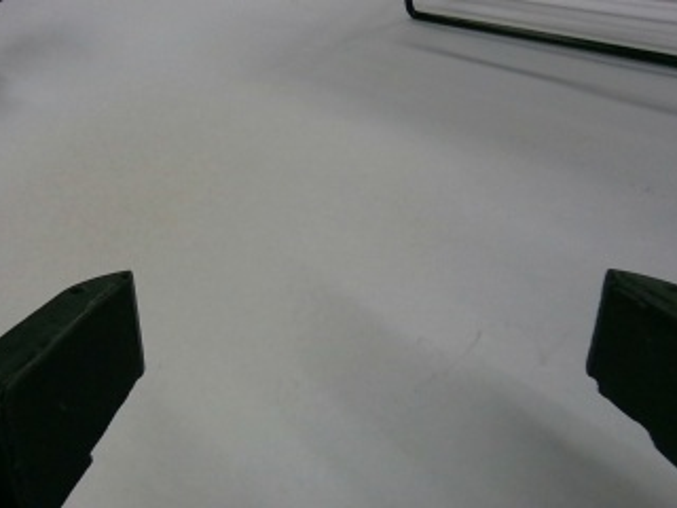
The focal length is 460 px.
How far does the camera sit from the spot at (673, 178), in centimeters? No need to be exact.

16 cm

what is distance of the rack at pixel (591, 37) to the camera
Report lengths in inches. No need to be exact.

8 in

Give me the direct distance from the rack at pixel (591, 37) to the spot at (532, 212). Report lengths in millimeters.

109 mm

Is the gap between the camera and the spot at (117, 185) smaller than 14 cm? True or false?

False

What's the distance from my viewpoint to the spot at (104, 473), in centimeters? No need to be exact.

14 cm

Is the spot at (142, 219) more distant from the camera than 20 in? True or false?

False

